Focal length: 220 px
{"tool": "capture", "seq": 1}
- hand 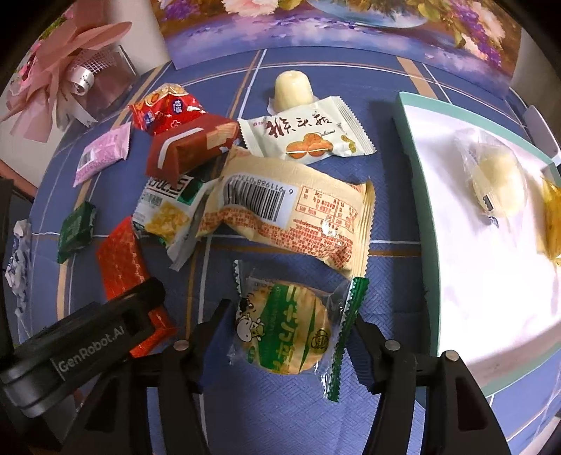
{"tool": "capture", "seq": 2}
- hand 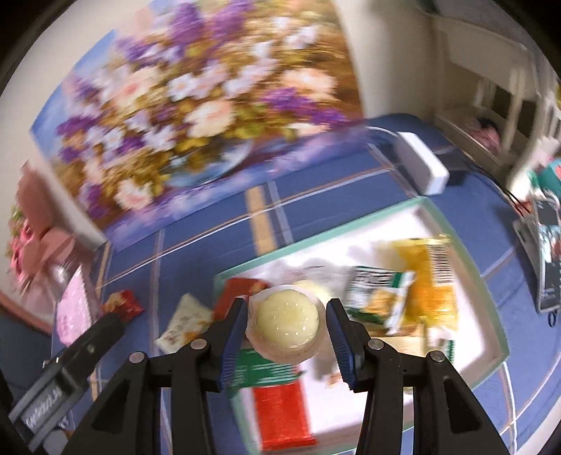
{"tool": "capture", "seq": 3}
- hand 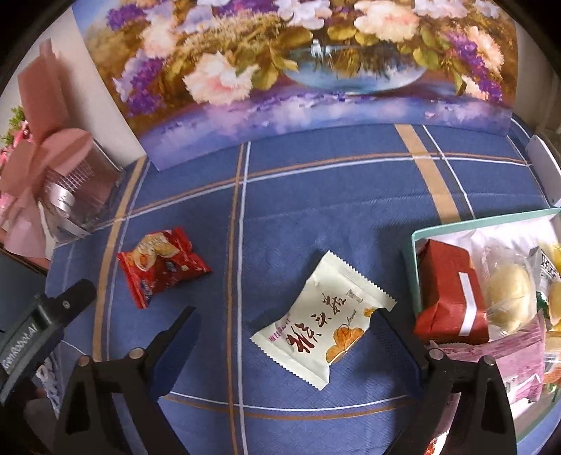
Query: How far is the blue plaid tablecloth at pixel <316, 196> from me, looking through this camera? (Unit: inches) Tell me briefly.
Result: Somewhere near 7.8 inches.
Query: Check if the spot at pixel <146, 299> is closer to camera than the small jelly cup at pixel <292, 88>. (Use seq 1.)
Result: yes
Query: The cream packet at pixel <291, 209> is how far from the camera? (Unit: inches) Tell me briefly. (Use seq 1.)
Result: Estimated at 4.0 inches.
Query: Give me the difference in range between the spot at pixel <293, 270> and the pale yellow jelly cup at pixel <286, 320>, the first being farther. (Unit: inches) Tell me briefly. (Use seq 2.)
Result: By about 6.4 inches.
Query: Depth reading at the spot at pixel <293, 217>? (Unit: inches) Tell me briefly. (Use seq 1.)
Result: Around 4.1 inches.
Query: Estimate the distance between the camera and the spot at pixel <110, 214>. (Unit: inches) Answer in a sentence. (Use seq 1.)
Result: The camera is 6.6 inches from the spot at pixel <110, 214>.
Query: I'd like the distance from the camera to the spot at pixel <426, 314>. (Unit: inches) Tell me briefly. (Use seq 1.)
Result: Looks like 4.0 inches.
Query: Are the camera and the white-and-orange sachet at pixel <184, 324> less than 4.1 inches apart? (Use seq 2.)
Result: no
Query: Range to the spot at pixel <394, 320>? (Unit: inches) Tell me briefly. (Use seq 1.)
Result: About 4.5 inches.
